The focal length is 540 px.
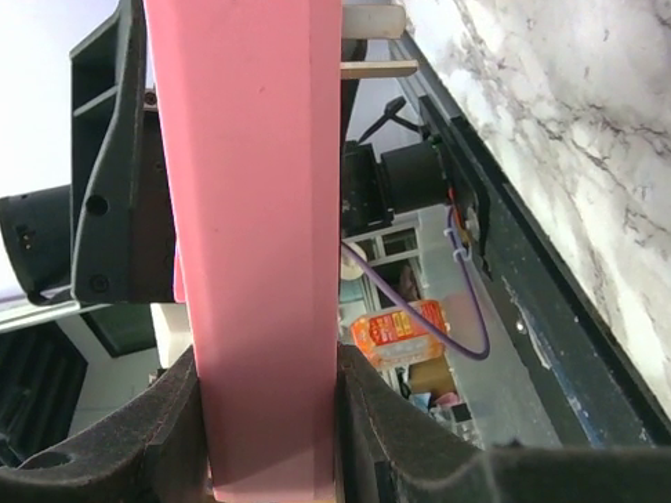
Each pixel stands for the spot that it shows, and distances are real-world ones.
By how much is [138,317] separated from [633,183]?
134.44 inches

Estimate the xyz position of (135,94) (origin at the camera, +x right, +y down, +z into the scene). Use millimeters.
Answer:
(-65, -51, 174)

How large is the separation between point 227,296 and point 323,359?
24 millimetres

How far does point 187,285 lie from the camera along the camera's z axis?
10.1cm

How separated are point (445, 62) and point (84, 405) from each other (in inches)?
139.85

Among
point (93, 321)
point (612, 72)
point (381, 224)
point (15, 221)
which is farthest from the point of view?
point (93, 321)

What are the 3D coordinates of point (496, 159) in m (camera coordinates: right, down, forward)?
(0.124, -0.071, 0.431)

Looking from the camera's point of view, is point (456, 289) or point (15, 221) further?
point (456, 289)

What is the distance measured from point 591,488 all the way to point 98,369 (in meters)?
3.949

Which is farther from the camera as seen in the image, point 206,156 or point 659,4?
point 659,4

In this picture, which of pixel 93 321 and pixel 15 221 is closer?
pixel 15 221

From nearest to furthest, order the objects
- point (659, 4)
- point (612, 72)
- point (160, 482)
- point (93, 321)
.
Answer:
point (160, 482)
point (659, 4)
point (612, 72)
point (93, 321)

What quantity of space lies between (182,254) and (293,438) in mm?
49

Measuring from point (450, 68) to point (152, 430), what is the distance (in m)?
0.435

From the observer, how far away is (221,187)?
9.2 centimetres

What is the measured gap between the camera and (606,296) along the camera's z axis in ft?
0.870

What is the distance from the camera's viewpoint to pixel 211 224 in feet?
0.312

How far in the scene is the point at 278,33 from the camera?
0.279 feet

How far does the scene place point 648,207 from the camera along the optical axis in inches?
8.31

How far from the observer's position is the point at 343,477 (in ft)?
0.384

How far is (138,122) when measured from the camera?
181mm

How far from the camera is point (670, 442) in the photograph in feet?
0.800

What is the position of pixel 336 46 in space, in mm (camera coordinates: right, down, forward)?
(0, -32, 87)
